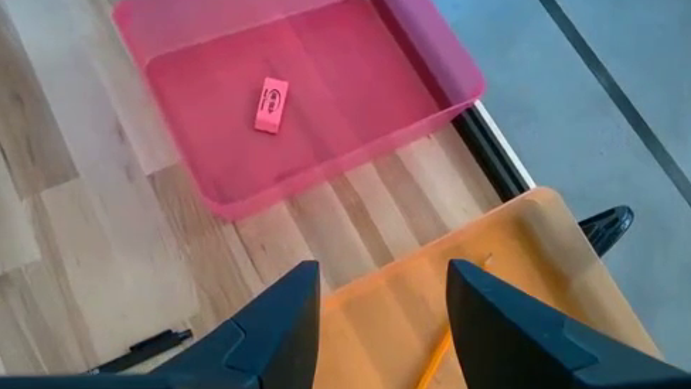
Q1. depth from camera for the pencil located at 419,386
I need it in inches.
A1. 13.9 in.

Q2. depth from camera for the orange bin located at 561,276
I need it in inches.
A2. 15.8 in.

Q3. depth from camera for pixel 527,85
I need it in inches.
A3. 64.7 in.

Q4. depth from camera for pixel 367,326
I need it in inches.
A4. 14.4 in.

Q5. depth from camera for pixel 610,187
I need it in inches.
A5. 61.8 in.

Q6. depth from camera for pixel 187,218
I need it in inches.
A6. 14.3 in.

